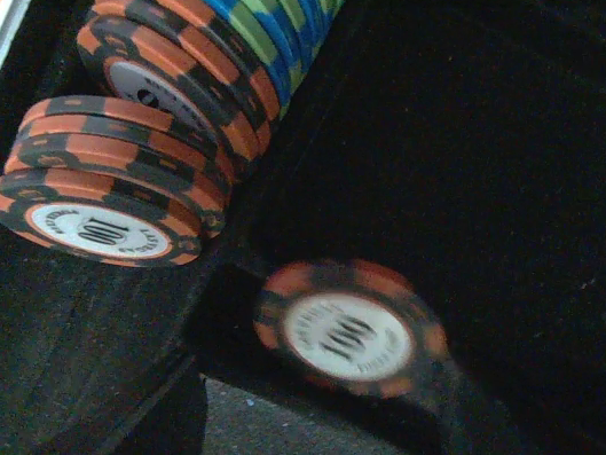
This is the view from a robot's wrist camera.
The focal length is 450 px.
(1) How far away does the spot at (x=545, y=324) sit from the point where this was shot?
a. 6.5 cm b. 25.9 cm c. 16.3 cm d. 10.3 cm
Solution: d
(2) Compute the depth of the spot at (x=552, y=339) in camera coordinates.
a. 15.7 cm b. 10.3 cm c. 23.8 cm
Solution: b
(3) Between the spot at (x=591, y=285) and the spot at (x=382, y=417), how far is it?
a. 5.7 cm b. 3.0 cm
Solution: a
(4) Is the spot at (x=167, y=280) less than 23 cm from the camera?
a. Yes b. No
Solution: a
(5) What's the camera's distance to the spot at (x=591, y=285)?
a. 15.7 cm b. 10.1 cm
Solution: b
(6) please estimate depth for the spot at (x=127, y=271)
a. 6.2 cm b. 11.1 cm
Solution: b
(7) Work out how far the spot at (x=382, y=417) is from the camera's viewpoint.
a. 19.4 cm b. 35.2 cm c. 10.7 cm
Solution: c
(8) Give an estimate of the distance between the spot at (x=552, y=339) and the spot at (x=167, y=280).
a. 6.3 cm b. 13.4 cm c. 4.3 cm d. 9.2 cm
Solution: d
